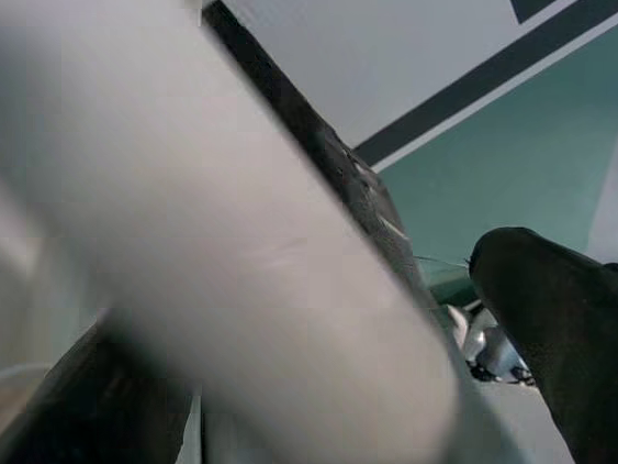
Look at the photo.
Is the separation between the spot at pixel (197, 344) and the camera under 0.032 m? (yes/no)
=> No.
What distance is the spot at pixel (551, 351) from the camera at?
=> Looks like 0.076 m.
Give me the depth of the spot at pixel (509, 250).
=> I'd say 0.090 m.
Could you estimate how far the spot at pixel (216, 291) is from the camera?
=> Depth: 0.062 m.
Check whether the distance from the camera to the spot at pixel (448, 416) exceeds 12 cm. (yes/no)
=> No.
